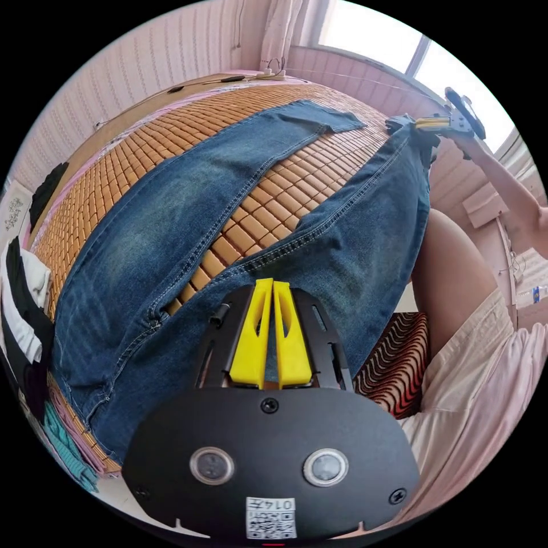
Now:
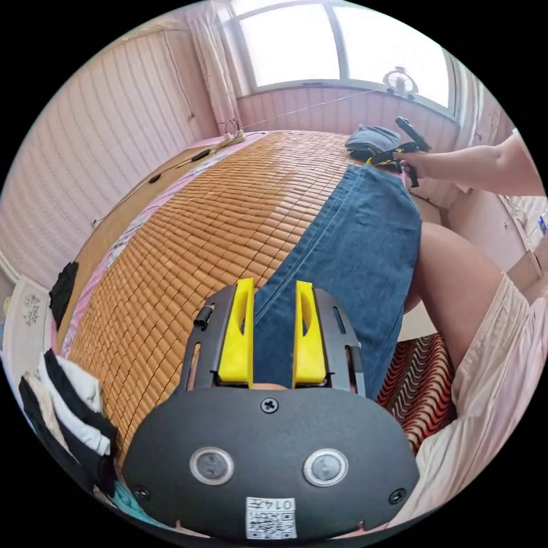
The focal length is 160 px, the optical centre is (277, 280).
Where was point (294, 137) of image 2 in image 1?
[336, 96]
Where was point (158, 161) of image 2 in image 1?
[184, 77]
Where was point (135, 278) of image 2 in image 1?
[122, 166]
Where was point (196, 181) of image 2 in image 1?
[220, 95]
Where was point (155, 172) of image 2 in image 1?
[177, 85]
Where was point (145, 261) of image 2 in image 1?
[139, 150]
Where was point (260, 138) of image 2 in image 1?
[301, 84]
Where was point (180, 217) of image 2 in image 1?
[193, 117]
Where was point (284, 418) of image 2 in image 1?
on the gripper
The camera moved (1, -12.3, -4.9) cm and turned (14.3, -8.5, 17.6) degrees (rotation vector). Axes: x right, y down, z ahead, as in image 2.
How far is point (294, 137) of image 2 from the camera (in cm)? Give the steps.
In image 1: (336, 96)
Lens distortion: too large to triangulate
Estimated depth: about 97.9 cm
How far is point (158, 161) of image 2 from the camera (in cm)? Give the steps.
In image 1: (184, 77)
Lens distortion: too large to triangulate
Estimated depth: about 132.9 cm
